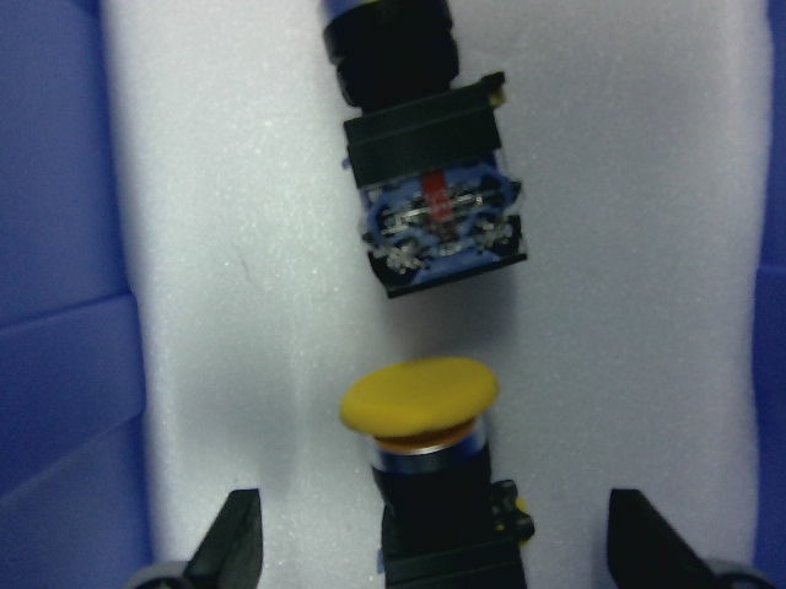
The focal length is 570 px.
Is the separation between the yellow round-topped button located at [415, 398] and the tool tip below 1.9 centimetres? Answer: No.
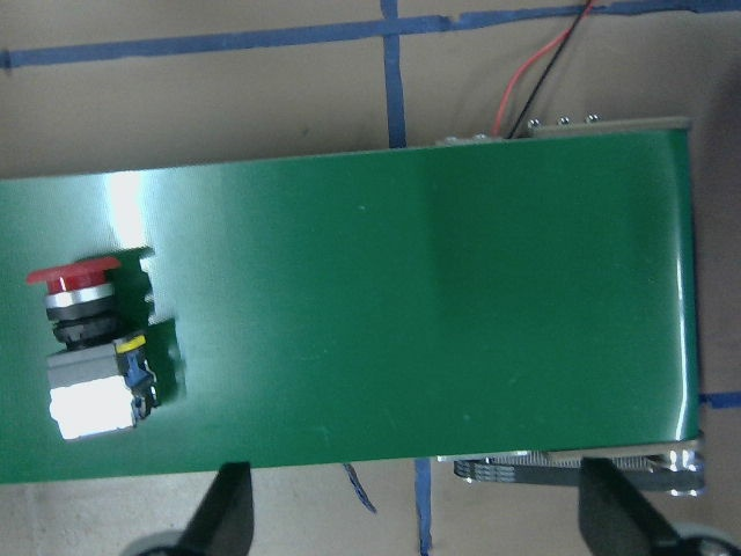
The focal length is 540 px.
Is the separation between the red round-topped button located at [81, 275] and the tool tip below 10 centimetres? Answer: No.
